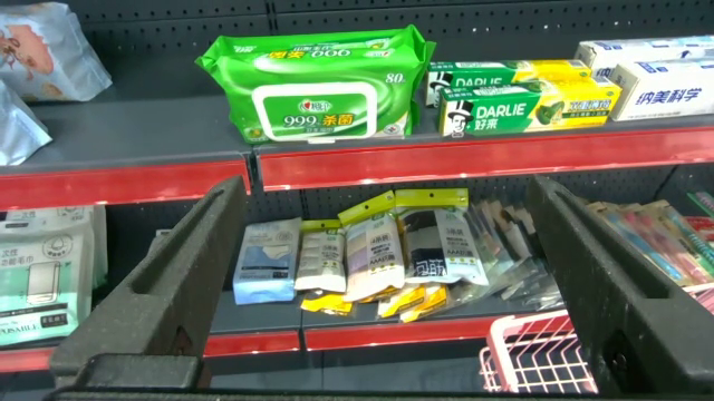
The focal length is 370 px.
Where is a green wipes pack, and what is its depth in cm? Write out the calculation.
Location: (318, 82)
Endpoints: (225, 92), (421, 79)
Apparent size = √((421 − 225)² + (92 − 79)²) = 196 px
True size ≈ 18.0 cm
Distance from the camera = focal length × true size ÷ apparent size = 370 × 18.0 ÷ 196 = 34.0 cm
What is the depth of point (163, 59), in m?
0.587
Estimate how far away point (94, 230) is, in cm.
75.5
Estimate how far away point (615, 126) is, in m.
0.418
